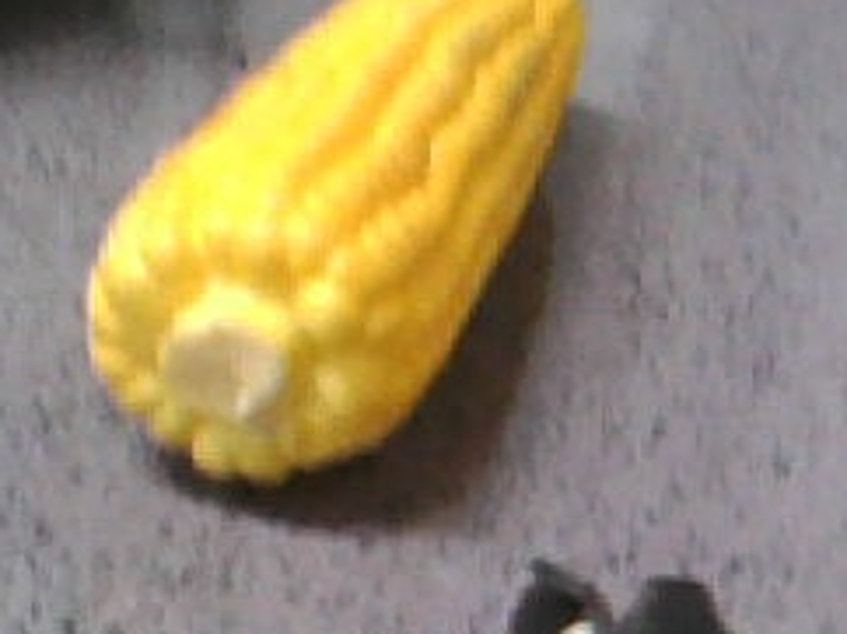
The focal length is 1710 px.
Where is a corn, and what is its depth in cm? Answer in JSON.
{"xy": [288, 274], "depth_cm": 22.4}
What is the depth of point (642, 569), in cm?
24.3
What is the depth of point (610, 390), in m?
0.282
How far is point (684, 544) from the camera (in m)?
0.250
